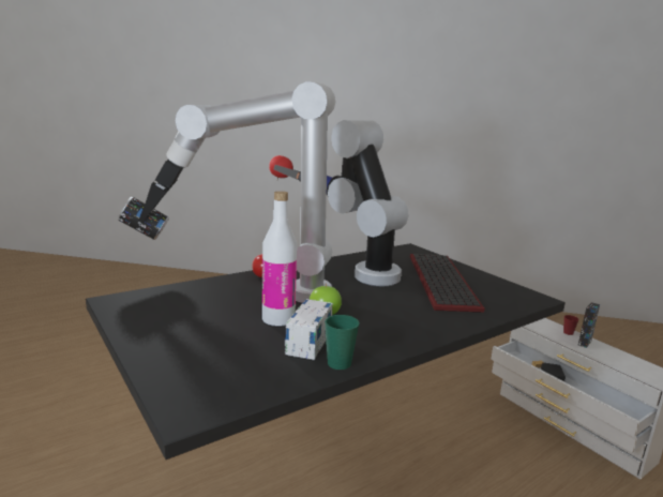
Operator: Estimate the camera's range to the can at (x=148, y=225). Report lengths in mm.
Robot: 1315mm
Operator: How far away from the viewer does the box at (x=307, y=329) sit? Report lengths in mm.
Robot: 971mm
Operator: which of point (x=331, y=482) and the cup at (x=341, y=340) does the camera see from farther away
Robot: point (x=331, y=482)
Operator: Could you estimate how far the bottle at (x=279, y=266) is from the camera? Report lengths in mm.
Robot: 1083mm
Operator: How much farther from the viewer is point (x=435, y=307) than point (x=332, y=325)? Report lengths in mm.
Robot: 266mm
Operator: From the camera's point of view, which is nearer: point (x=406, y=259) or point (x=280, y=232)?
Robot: point (x=280, y=232)
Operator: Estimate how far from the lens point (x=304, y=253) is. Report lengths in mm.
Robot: 1215mm
